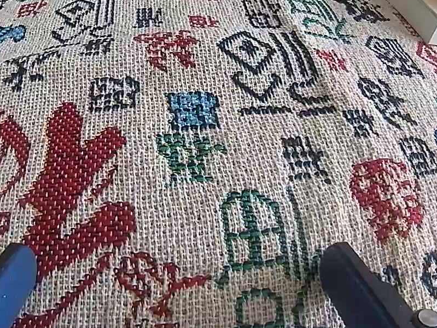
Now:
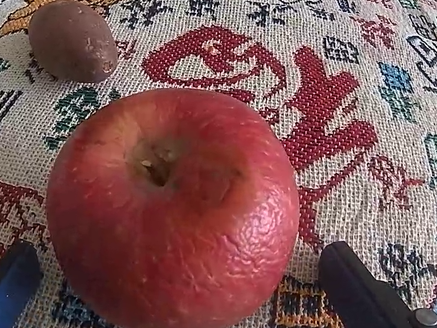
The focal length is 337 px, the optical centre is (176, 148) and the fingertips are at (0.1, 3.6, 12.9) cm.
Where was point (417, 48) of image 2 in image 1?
[235, 52]
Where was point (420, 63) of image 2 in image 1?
[238, 74]
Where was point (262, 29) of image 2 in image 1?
[17, 94]
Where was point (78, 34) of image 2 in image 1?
out of view
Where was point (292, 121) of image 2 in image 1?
[24, 226]
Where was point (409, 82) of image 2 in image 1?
[214, 111]
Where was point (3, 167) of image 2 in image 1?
out of view
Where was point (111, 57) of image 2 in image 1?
out of view
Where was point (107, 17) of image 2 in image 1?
out of view
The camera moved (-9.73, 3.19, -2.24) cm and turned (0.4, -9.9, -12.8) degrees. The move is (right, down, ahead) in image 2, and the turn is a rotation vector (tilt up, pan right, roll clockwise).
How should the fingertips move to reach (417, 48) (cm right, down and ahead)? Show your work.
Match in image 1: (235, 52)
Lens distortion: too large to triangulate
Estimated depth ≈ 18.1 cm
Right of the camera ≈ 16.6 cm
Down from the camera ≈ -6.9 cm
Offset = (right, down, depth) - fingertips = (16.6, -6.9, 18.1) - (0.1, 3.6, 12.9) = (16.5, -10.5, 5.2) cm
Between the fingers? no
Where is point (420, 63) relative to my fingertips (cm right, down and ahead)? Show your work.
Match in image 1: (238, 74)
Lens distortion: too large to triangulate
Estimated depth ≈ 17.6 cm
Right of the camera ≈ 16.2 cm
Down from the camera ≈ -5.7 cm
Offset = (right, down, depth) - fingertips = (16.2, -5.7, 17.6) - (0.1, 3.6, 12.9) = (16.1, -9.3, 4.7) cm
Between the fingers? no
